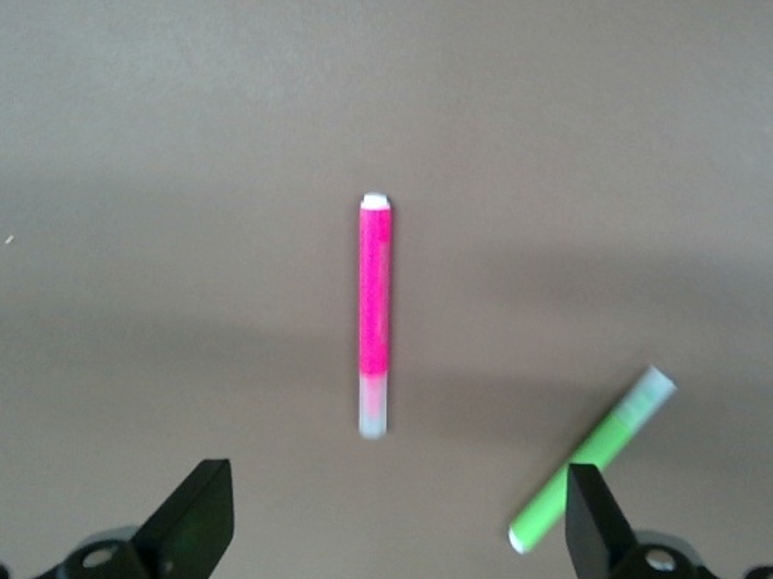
Prompt: Would at least one of these be false in the camera view: 'the green pen at (654, 388) is left of the gripper', 'the gripper is right of the green pen at (654, 388)'?
Response: yes

Prompt: In a horizontally mirrored copy of this shot, the green pen at (654, 388) sits on which side of the magenta pen at (375, 206), left or right?
Response: left

